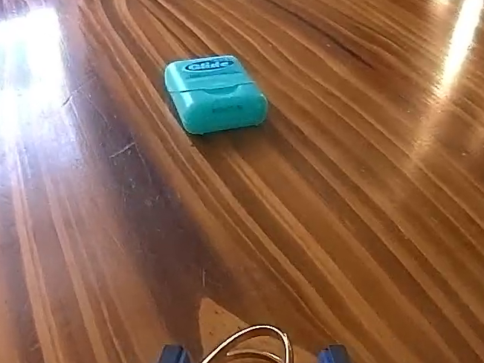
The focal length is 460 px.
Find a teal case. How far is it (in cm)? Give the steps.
Position in the image: (213, 94)
Edges: (171, 100), (255, 86)
Size in pixels = sqrt((255 - 171)**2 + (100 - 86)**2) = 85 px
Real size ~ 3.9 cm
Depth = focal length * real size / size in pixels = 460 * 3.9 / 85 = 21.1 cm
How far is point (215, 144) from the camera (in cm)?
20.3
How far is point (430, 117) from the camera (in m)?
0.23
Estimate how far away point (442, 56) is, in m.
0.29
